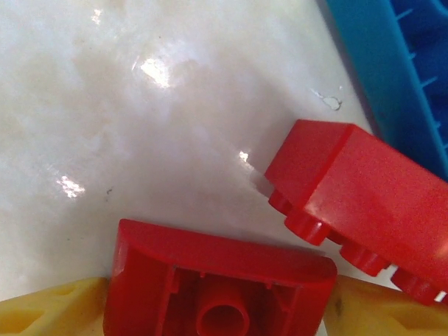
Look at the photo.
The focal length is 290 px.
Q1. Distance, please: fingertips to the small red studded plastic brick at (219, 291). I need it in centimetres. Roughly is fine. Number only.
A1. 2

